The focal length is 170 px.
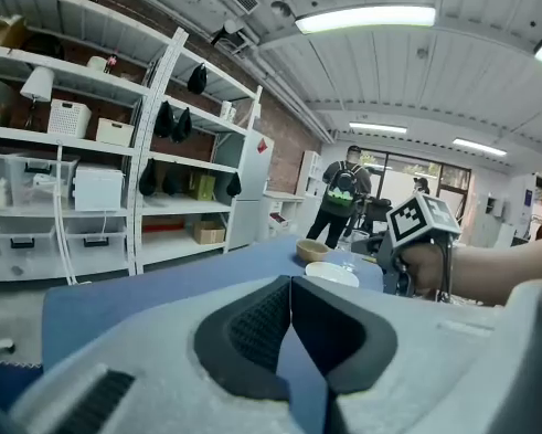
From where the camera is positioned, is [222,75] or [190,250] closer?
[222,75]

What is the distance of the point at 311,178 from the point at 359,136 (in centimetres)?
196.6

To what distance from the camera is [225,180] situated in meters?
1.910

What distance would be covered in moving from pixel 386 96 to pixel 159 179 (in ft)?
12.064

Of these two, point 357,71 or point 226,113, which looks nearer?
point 226,113

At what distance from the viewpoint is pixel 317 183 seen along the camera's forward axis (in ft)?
15.482

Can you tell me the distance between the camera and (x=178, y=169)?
1788 millimetres

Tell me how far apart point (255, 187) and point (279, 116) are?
179.2 cm

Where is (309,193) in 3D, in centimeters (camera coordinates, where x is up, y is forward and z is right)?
(65.9, 465.6, 110.4)

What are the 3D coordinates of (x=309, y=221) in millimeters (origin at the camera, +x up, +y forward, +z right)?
(-105, 3612, 845)

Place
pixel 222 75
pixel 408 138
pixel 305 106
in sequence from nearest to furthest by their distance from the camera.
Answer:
pixel 222 75 → pixel 305 106 → pixel 408 138

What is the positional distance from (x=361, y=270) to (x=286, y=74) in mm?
3255

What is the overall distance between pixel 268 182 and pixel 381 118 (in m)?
2.935

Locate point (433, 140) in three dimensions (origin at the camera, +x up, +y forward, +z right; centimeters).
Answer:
(179.4, 274.8, 400.0)

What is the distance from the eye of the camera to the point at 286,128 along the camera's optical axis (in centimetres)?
317.7

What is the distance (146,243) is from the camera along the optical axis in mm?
1466

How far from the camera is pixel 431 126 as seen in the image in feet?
7.431

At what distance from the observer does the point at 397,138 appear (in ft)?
11.468

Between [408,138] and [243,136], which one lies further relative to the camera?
[408,138]

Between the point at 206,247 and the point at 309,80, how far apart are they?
3.127 m

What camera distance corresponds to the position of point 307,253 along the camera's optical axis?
0.510 m

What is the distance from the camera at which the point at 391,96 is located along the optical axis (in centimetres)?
198.7

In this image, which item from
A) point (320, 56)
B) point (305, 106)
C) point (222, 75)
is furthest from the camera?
point (305, 106)
